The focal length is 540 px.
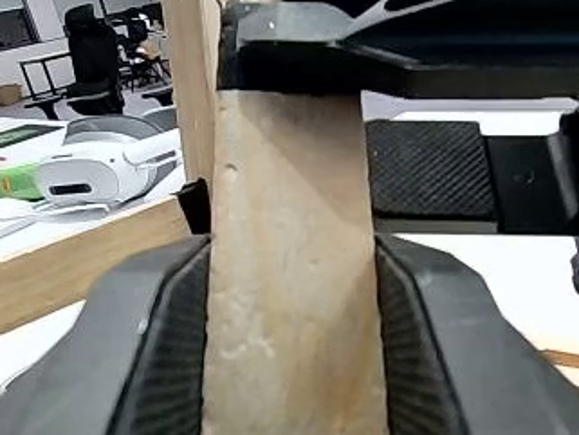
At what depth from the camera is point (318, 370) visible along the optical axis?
8.2cm

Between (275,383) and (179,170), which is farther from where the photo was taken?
(179,170)

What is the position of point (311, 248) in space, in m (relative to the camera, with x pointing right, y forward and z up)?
(0.003, 0.088, -0.005)

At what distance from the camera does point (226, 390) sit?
0.080 meters

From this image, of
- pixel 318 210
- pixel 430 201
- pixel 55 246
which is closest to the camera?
pixel 318 210

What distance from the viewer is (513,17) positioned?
85 mm

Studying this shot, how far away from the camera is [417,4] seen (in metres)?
0.089

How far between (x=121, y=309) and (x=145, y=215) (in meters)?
0.145

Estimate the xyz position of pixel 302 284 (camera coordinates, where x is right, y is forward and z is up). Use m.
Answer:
(0.002, 0.085, -0.010)

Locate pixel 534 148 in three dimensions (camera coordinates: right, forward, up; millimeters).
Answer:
(62, 138, 17)

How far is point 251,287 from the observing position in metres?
0.083

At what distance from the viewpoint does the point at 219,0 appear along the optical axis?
7.77 inches

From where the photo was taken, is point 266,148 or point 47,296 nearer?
point 266,148

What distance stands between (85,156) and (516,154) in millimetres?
612

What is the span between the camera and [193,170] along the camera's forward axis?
0.739 feet

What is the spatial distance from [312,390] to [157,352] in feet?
0.091

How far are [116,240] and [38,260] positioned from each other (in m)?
0.027

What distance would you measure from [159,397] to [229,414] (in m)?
0.019

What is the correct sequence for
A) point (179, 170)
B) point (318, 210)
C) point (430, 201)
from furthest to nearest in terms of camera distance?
point (179, 170), point (430, 201), point (318, 210)

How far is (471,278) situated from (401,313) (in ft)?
0.035

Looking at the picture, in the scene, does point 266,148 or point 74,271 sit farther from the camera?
point 74,271

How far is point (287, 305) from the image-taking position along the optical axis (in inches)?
3.29

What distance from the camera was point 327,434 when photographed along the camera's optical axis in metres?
0.080
